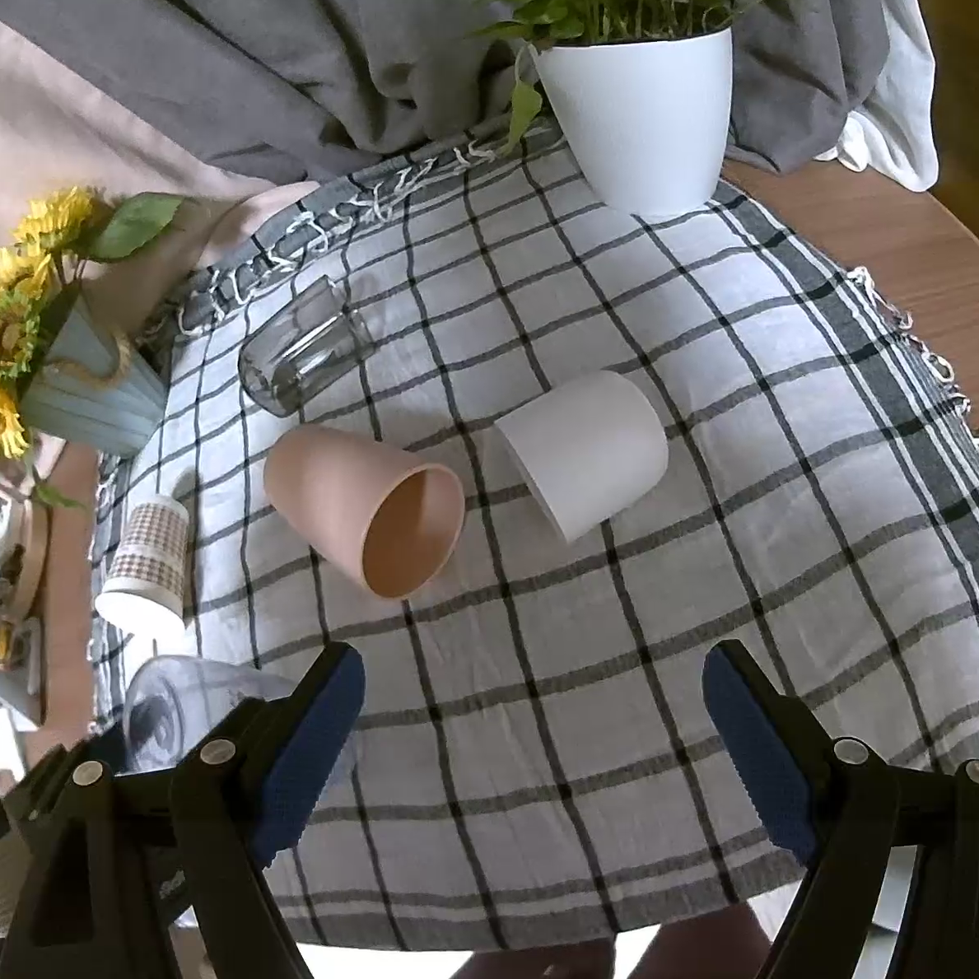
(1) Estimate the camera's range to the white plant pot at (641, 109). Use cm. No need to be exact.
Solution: The white plant pot at (641, 109) sits about 24 centimetres away.
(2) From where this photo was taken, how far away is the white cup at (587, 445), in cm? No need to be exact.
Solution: It's 22 centimetres away.
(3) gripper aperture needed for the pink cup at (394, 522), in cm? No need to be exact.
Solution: I'd say 6 centimetres.
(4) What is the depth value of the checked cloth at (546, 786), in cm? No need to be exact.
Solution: About 22 centimetres from the camera.
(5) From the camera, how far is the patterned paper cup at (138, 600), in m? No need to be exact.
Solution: The camera is 0.27 metres from the patterned paper cup at (138, 600).
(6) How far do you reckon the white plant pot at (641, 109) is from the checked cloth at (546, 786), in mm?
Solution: That's roughly 397 millimetres.
